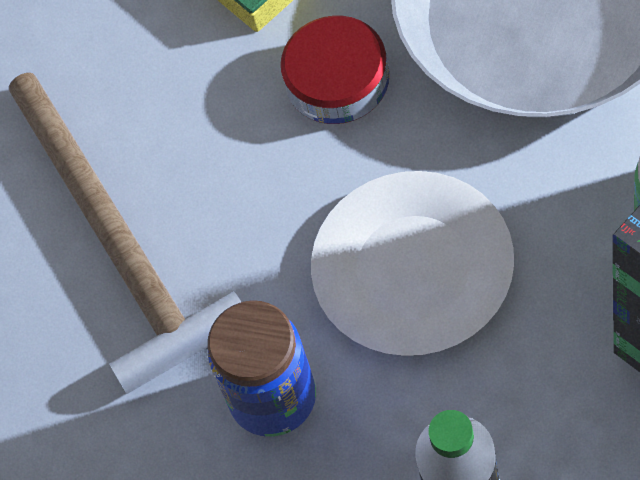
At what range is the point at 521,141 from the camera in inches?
67.29

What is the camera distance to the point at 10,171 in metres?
1.756

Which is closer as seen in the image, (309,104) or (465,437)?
(465,437)

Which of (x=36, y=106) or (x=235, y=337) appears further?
(x=36, y=106)

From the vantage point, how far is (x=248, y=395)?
60.92 inches

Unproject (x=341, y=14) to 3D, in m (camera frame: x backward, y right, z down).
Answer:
(-1.781, 0.018, -0.185)

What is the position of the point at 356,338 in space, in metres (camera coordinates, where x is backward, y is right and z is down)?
(-1.638, 0.028, 0.074)

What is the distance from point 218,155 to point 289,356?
260mm

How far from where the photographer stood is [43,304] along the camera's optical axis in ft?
5.575

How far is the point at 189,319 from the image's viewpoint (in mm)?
1651

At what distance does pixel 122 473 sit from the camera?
5.344 ft

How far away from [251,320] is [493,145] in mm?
281

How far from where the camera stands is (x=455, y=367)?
163.3 cm

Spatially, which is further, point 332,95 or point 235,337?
point 332,95

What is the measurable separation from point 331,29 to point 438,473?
1.373 ft

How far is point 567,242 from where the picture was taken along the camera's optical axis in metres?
1.666

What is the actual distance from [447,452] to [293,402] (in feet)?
0.534
